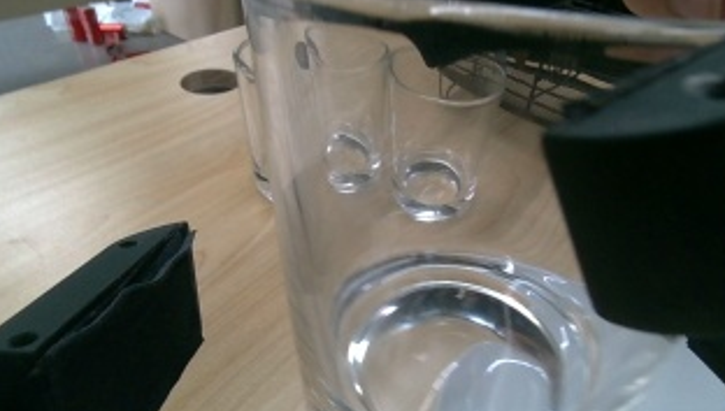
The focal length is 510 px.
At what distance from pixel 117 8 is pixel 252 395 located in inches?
96.86

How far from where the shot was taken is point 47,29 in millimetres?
2179

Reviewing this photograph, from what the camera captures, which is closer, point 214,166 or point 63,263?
point 63,263

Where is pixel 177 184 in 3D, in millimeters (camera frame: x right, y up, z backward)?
(-114, 13, -322)

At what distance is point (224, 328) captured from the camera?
0.237 metres

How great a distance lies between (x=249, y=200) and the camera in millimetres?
313

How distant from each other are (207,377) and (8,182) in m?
0.197

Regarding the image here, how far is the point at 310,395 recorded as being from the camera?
20.5 centimetres

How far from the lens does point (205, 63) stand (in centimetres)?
46.3

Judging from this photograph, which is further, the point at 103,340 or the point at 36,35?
the point at 36,35

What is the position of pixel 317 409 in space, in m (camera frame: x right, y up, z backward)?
(-0.018, -0.081, -0.199)

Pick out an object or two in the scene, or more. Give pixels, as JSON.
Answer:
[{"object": "glass", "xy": [428, 284]}]

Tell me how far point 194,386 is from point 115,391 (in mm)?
161

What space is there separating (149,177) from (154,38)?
210.5 centimetres

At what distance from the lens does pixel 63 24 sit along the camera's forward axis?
217.5 centimetres

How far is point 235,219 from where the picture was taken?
0.298 m

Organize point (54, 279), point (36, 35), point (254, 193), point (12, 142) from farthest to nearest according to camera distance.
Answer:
point (36, 35)
point (12, 142)
point (254, 193)
point (54, 279)

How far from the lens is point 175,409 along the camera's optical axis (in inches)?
8.09
